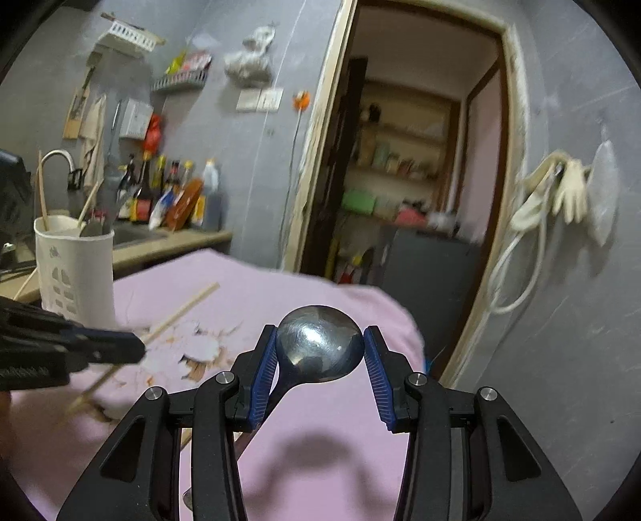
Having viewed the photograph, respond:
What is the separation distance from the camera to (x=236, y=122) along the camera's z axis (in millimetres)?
748

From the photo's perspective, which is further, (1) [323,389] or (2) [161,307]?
(2) [161,307]

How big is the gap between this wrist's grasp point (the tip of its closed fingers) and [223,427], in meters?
0.080

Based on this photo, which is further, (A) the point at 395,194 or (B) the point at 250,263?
(A) the point at 395,194

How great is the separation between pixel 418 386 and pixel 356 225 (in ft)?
6.639

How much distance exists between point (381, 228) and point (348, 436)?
4.559 feet

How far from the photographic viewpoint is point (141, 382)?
0.533 feet

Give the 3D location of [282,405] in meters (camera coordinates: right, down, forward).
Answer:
(-0.032, 0.123, 0.195)

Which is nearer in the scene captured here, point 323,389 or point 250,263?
point 323,389

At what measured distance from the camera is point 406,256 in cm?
107.9

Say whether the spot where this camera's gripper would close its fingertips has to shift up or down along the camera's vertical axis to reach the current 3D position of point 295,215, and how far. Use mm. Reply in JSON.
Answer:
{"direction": "up", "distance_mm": 206}

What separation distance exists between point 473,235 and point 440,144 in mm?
984

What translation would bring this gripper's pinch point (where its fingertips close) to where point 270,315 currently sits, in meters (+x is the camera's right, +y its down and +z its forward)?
(-0.070, 0.033, 0.217)

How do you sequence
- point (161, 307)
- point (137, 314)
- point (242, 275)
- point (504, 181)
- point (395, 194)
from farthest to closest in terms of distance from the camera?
point (395, 194), point (504, 181), point (242, 275), point (161, 307), point (137, 314)

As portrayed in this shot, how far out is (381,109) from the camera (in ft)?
5.834

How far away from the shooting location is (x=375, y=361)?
0.095m

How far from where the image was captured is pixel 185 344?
0.237 metres

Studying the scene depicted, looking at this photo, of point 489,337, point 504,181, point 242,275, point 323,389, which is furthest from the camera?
point 489,337

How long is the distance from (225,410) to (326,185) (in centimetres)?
147.4

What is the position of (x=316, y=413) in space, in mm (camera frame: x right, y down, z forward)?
(-2, 129, 190)

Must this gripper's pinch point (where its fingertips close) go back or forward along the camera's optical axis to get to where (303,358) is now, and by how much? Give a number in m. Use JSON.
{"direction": "back", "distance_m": 0.025}

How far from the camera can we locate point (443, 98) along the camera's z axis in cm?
151.6

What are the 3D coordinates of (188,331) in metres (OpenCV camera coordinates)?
(-0.157, 0.077, 0.264)

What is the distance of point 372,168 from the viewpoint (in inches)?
73.99

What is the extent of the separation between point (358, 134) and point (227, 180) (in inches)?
57.61

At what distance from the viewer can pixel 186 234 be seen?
71.0 centimetres

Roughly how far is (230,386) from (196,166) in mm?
968
